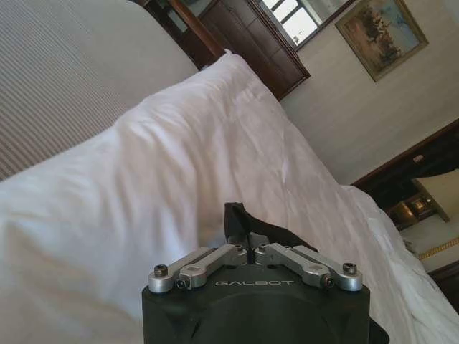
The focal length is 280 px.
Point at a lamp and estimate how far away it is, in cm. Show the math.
Position in the image: (440, 188)
Edge pixels: (435, 176), (446, 221)
Size in the image = sqrt((446 - 435)^2 + (221 - 176)^2) = 46 px
True size ≈ 38.1 cm
Depth = focal length * true size / size in the image = 280 * 38.1 / 46 = 231.9 cm
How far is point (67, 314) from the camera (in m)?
0.168
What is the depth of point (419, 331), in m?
0.935
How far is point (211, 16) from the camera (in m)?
2.670
